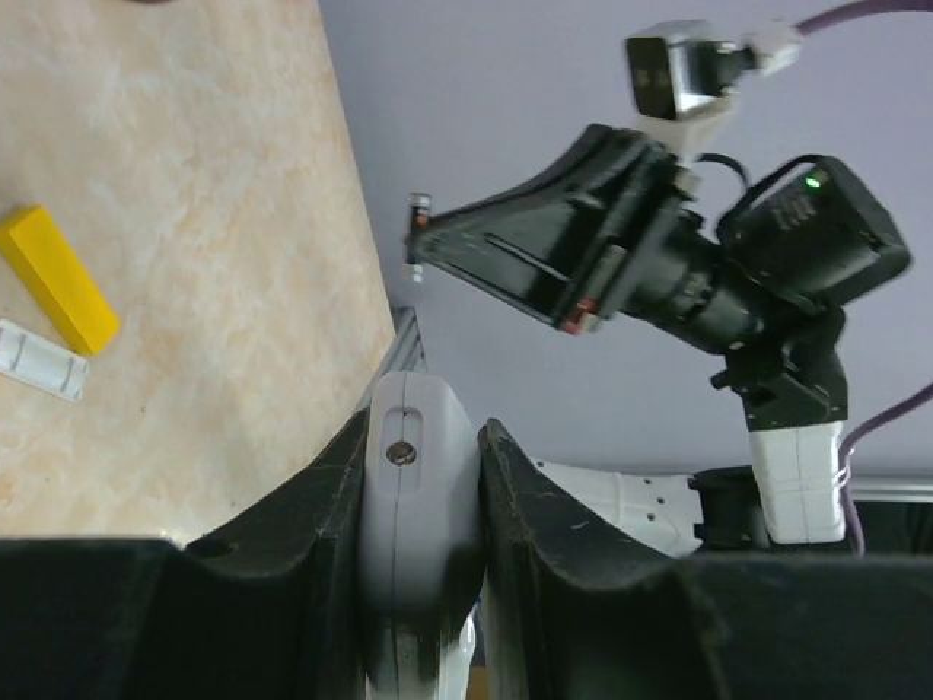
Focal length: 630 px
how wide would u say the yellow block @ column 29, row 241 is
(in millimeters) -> Roughly 26 mm
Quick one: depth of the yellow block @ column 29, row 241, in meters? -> Roughly 0.294 m
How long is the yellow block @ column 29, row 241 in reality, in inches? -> Roughly 3.0 in
